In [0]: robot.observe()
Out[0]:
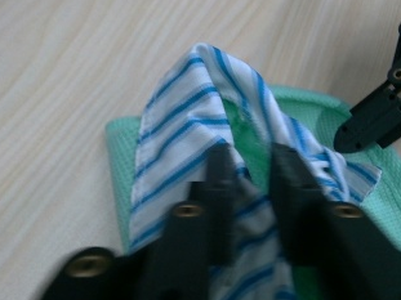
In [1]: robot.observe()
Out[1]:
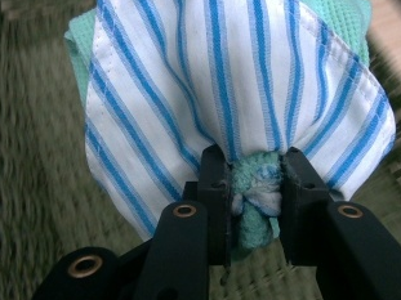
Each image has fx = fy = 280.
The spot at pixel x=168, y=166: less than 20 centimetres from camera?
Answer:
Yes.
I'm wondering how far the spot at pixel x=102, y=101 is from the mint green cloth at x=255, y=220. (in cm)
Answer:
6.6 centimetres.
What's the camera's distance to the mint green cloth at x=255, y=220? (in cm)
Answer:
8.9 centimetres.
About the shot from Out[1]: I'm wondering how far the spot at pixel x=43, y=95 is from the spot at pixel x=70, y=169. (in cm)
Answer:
7.5 centimetres.
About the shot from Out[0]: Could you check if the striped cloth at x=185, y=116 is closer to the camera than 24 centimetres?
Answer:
Yes.
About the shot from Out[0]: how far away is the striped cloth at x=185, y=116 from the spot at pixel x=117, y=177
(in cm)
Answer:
4.7 centimetres.
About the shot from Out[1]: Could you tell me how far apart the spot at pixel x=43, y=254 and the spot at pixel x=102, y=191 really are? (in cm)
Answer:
5.5 centimetres.
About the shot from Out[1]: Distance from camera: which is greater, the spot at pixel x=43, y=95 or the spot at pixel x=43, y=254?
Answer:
The spot at pixel x=43, y=95.
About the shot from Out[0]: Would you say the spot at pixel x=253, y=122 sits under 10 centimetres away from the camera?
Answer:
No.
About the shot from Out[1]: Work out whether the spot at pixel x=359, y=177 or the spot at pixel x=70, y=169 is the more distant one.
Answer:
The spot at pixel x=70, y=169.
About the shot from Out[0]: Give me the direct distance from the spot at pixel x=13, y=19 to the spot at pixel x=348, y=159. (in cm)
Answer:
23.4 centimetres.
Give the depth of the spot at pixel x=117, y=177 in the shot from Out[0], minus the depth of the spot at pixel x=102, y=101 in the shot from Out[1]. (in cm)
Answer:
4.8 centimetres.
